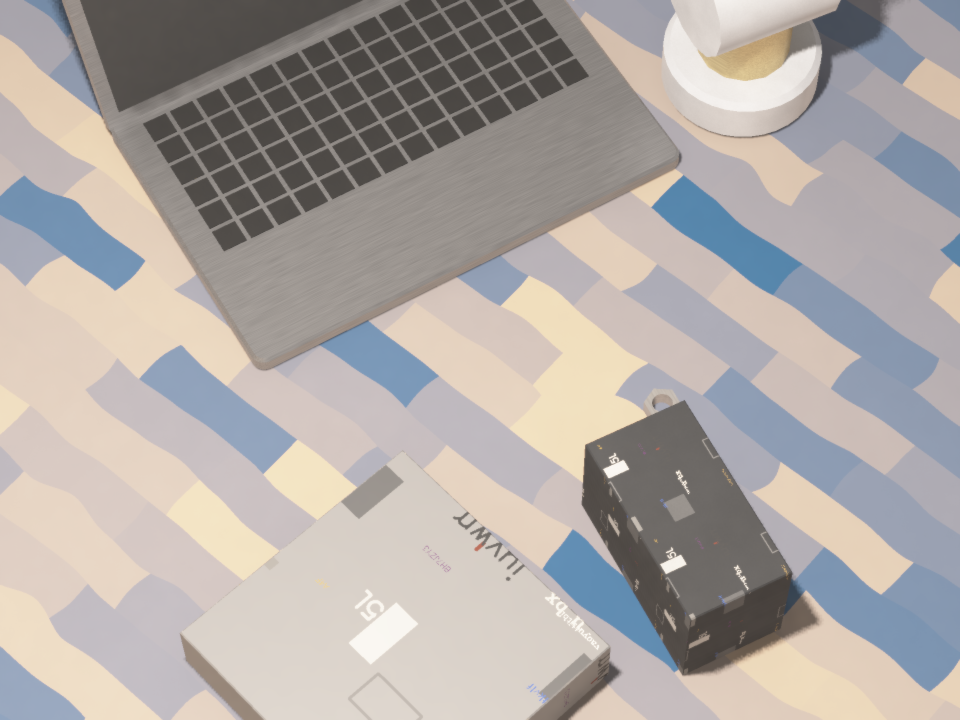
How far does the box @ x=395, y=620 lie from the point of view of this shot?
Maybe 1.50 metres.

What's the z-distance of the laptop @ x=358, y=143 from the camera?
Estimated at 1.69 metres.

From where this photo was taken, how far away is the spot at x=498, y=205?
Depth: 1.67 metres.

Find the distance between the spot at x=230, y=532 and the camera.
It's about 1.57 metres away.

